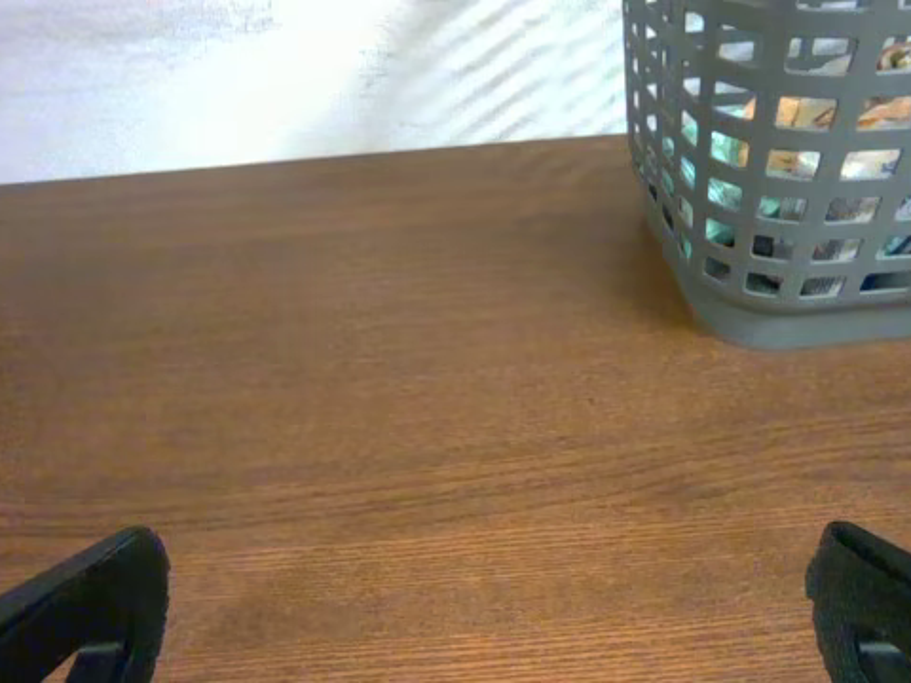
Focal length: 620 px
Is the basket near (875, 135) inside 20 centimeters of the manipulator's finger tips? Yes or no? -> No
